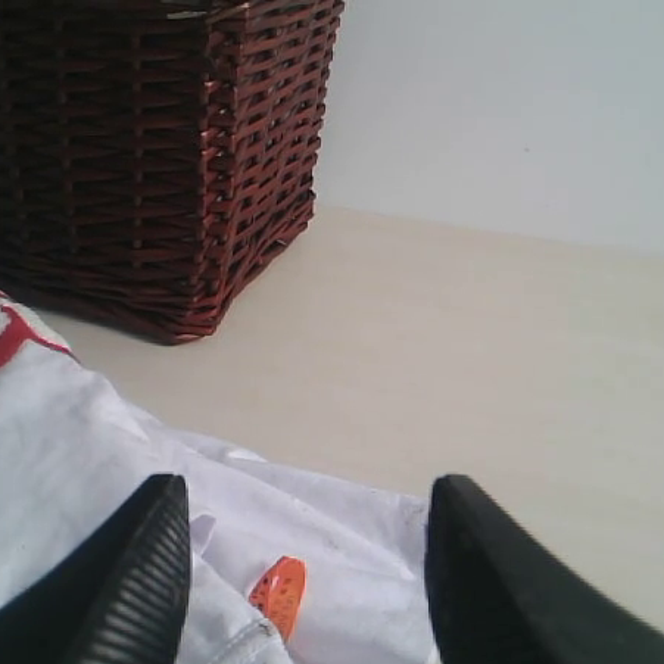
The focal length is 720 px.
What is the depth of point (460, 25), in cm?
57.2
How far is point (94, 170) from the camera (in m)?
0.415
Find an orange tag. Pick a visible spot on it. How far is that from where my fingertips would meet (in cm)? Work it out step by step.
Where the fingertips would meet: at (303, 517), depth ≈ 12.0 cm
Orange tag: at (276, 592), depth ≈ 30.0 cm
Ahead = object depth - fingertip depth = 30.0 - 12.0 = 18.0 cm
Right of the fingertips ≈ -1.2 cm
Down from the fingertips ≈ 7.8 cm
Straight-line distance = √(ahead² + right² + down²) = √(18.0² + (-1.2)² + 7.8²) = 19.7 cm
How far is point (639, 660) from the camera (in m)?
0.069
